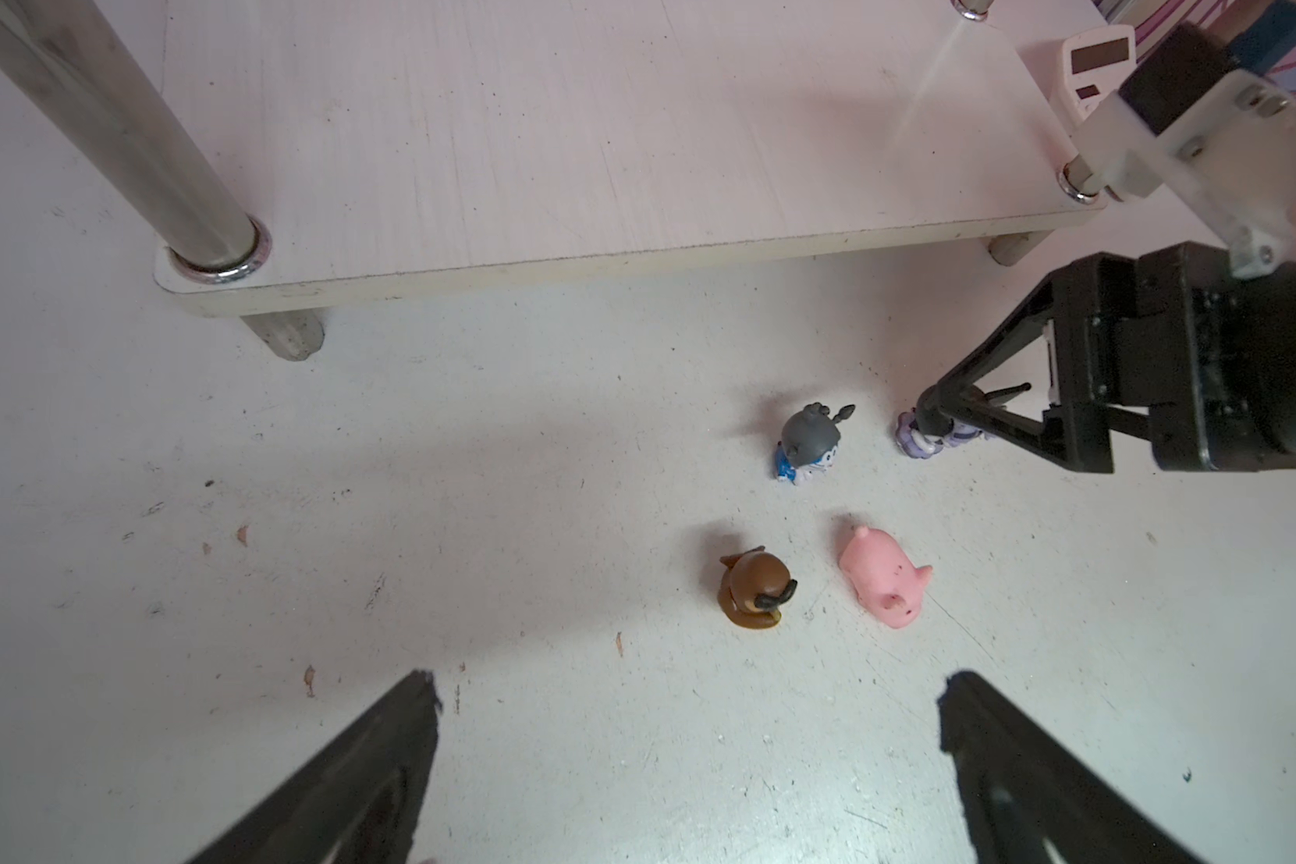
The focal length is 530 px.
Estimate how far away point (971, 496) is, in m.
0.312
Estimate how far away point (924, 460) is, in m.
0.314
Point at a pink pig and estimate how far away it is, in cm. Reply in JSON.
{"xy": [880, 570], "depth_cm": 25.6}
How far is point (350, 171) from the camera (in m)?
0.218
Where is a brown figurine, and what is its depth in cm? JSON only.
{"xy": [755, 581], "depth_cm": 22.2}
